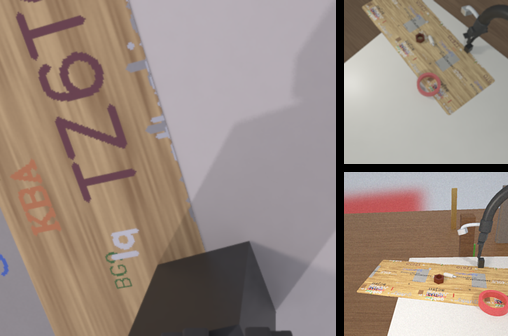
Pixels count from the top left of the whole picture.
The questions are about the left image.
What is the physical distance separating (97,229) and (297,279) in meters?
0.061

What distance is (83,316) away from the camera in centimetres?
17.4

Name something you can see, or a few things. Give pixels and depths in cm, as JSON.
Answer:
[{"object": "block", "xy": [206, 295], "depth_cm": 13.4}]

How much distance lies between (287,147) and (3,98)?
0.261 ft

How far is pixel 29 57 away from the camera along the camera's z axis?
14.6 cm

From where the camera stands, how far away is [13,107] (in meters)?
0.153

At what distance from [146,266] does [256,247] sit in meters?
0.034

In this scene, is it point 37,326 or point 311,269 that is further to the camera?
point 37,326

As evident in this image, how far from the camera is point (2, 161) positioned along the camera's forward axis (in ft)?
0.523

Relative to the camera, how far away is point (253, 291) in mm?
139

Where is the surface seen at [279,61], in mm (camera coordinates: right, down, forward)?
(28, -27, 134)

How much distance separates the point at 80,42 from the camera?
0.142 metres

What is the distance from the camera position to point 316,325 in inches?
6.24

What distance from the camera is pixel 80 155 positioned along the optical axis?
0.154 meters

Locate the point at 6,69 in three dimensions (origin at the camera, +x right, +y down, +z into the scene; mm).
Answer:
(-44, -27, 149)

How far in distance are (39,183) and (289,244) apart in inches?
2.94
